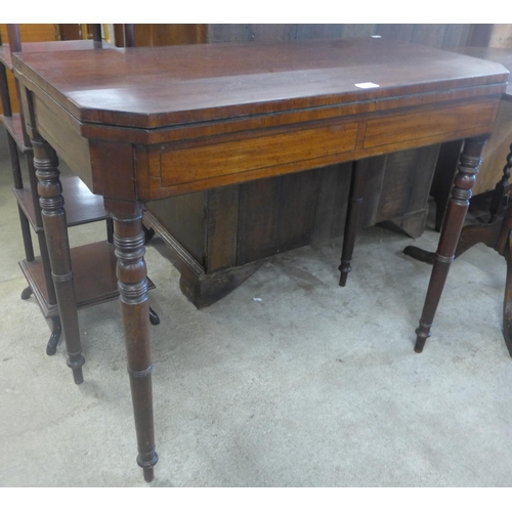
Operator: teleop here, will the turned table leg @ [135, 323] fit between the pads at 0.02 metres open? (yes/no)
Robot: No
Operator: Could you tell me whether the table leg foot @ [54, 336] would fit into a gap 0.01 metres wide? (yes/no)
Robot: No
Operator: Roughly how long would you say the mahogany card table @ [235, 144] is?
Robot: The length of the mahogany card table @ [235, 144] is about 0.95 metres.
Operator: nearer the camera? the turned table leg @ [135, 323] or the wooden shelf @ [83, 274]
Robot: Looking at the turned table leg @ [135, 323] and the wooden shelf @ [83, 274], the camera sits closer to the turned table leg.
